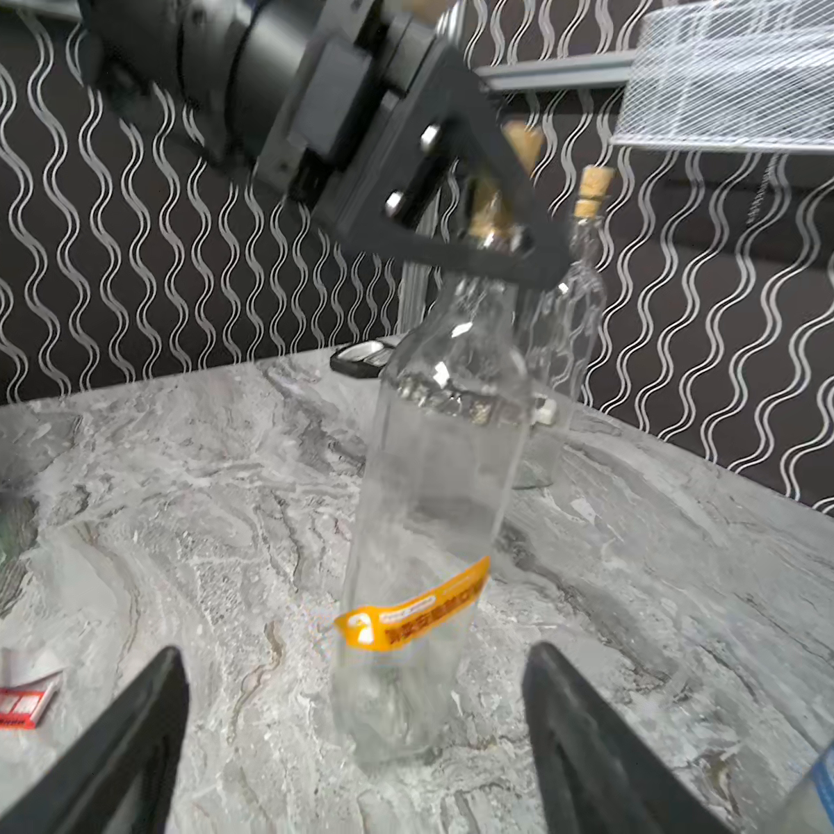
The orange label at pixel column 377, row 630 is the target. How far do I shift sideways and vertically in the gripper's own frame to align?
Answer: It's 0.7 centimetres to the right and 8.6 centimetres down in the gripper's frame.
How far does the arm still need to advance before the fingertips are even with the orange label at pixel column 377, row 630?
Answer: Close to 8.1 centimetres.
